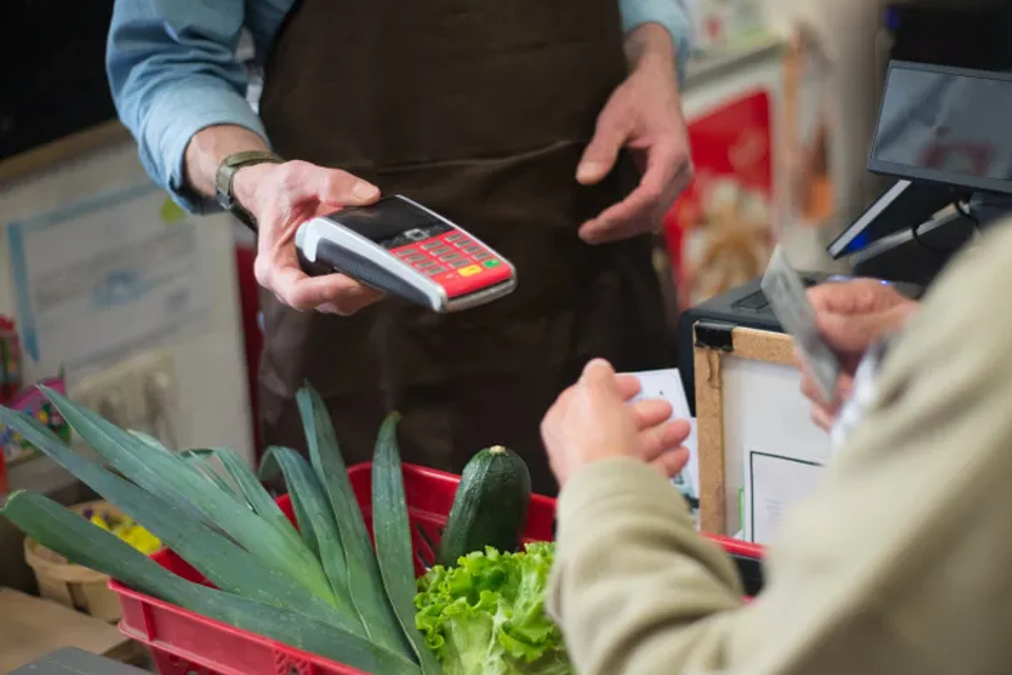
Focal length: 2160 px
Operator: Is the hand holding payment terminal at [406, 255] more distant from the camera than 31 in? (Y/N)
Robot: Y
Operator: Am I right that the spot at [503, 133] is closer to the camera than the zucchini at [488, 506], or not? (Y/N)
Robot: N
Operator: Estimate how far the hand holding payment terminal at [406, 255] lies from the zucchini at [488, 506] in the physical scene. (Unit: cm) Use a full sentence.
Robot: The segment joining the zucchini at [488, 506] and the hand holding payment terminal at [406, 255] has a length of 18.6 cm.
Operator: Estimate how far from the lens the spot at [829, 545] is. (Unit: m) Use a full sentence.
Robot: The range from the camera to the spot at [829, 545] is 1.078 m.
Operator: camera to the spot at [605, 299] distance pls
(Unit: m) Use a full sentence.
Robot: The spot at [605, 299] is at a depth of 2.027 m.
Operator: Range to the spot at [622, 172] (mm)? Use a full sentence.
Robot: The depth of the spot at [622, 172] is 2018 mm.
